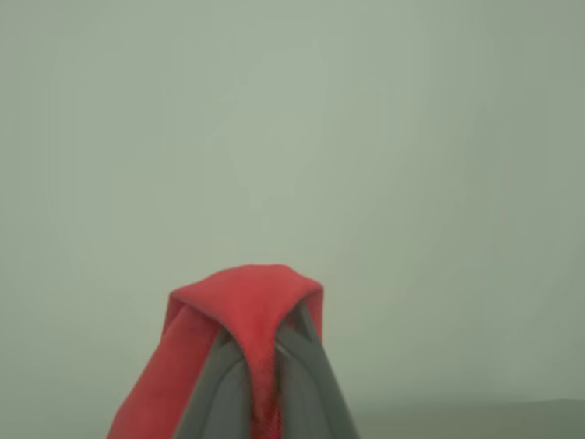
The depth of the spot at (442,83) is 28.6 inches.
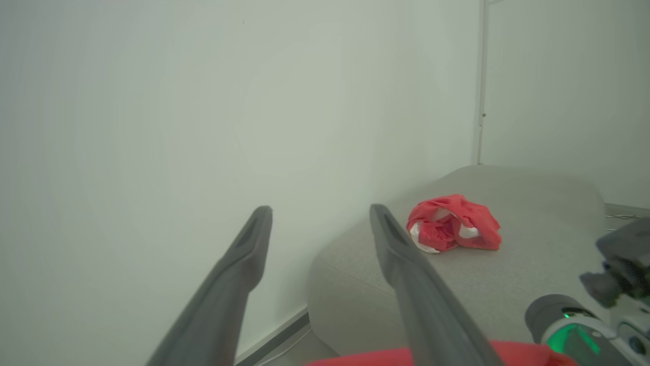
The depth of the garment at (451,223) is 20.4 inches.
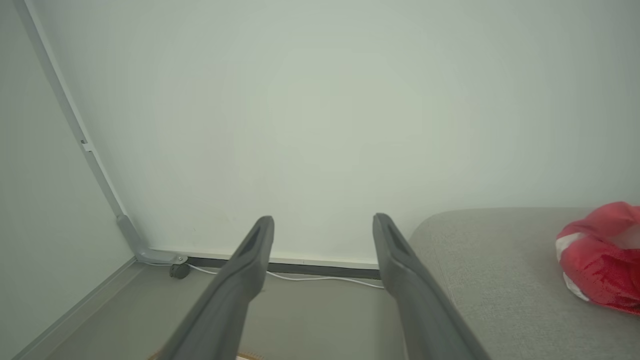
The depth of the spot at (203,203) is 32.1 inches.
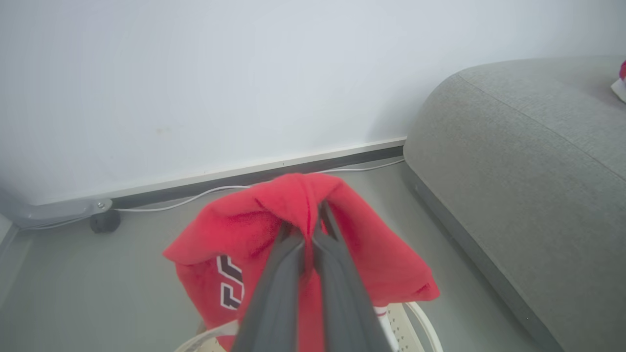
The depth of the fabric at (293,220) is 3.7 inches.
